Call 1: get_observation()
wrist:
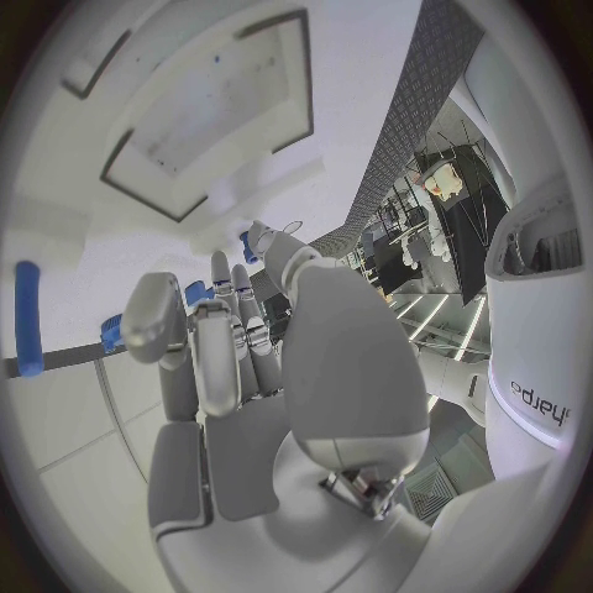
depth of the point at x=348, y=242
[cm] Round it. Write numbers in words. Forty-five centimetres.
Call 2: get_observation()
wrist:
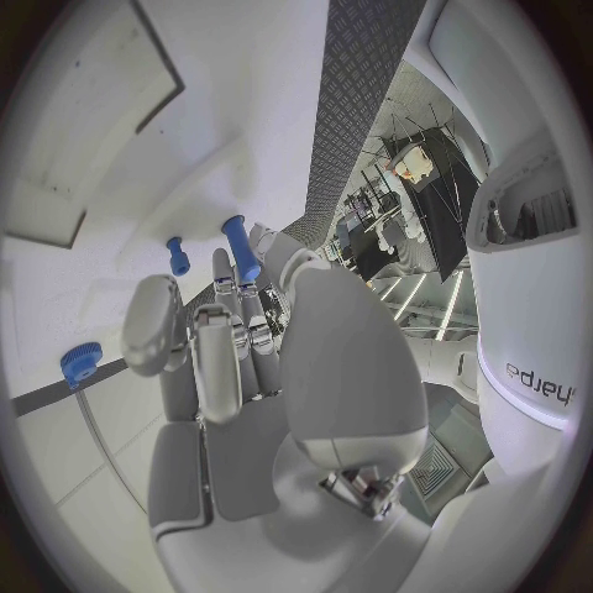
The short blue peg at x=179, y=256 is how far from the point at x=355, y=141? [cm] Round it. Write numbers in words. Eighteen centimetres.
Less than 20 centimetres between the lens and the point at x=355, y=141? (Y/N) Y.
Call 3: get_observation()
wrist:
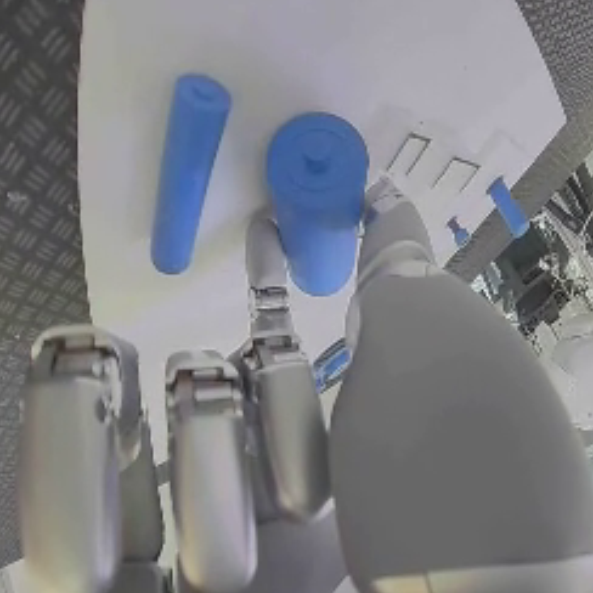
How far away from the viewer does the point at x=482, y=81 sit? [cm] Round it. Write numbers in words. Fourteen centimetres.
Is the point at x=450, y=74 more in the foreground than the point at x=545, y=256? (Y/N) Y.
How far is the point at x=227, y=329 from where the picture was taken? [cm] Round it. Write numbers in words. Nineteen centimetres.
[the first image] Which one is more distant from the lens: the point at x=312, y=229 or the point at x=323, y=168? The point at x=312, y=229.
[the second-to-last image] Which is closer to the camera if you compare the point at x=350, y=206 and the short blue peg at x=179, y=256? The short blue peg at x=179, y=256.
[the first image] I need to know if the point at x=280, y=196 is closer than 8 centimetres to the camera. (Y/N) N.
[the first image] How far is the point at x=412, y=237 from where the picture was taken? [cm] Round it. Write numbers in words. Two hundred three centimetres.
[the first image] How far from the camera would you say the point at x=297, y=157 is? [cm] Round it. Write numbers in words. Nine centimetres.
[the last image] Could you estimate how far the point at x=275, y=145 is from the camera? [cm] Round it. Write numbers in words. Ten centimetres.
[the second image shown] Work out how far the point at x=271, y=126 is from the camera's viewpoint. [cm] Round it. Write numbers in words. Eight centimetres.
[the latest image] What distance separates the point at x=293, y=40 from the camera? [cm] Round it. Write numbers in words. Eight centimetres.
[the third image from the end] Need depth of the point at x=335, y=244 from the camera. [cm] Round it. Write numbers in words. Thirty-nine centimetres.
